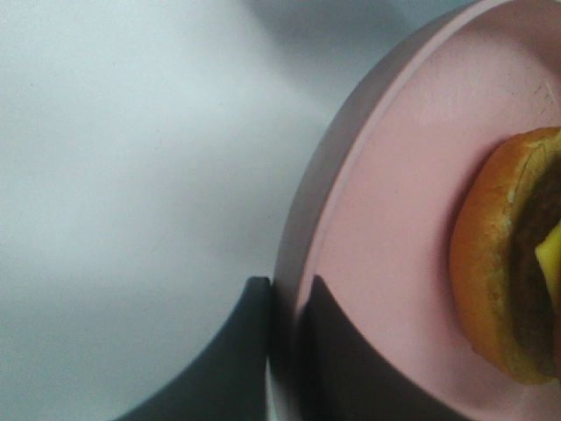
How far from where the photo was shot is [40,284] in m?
0.211

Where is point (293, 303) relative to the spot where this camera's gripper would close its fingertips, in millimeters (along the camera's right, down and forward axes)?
(3, -6, -21)

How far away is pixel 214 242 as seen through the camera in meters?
0.267

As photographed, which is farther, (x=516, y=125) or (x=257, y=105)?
(x=257, y=105)

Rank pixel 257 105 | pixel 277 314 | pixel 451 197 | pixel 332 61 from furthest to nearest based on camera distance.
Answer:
pixel 332 61 → pixel 257 105 → pixel 451 197 → pixel 277 314

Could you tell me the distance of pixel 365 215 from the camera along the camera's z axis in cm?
14.9

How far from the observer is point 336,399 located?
0.213 ft

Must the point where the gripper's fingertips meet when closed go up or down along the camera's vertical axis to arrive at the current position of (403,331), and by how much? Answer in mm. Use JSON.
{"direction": "down", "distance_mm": 19}

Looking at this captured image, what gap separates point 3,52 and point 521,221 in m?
0.219

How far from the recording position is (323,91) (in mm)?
306

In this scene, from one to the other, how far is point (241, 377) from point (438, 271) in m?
0.126

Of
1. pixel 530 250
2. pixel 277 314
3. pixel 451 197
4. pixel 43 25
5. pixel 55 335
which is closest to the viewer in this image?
pixel 277 314

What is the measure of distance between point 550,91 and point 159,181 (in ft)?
0.623

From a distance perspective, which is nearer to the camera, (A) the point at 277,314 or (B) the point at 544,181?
(A) the point at 277,314

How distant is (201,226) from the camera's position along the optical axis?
26.0cm

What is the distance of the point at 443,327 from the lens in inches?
6.87

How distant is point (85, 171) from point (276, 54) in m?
0.135

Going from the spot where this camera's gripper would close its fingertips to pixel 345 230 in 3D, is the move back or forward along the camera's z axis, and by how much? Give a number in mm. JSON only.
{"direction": "forward", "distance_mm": 23}

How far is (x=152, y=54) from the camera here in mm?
228

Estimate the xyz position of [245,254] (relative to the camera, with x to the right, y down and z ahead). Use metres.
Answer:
(-0.022, 0.040, 0.283)

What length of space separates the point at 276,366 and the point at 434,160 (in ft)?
0.334

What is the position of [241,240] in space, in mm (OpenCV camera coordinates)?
(-25, 30, 279)

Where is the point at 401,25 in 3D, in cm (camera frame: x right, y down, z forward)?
(9.5, -13.2, 34.6)

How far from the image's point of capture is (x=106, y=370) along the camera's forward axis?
0.236 m

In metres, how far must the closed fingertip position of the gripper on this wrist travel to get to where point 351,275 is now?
0.034

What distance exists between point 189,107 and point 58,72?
67 millimetres

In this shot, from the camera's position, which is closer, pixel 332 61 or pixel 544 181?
pixel 544 181
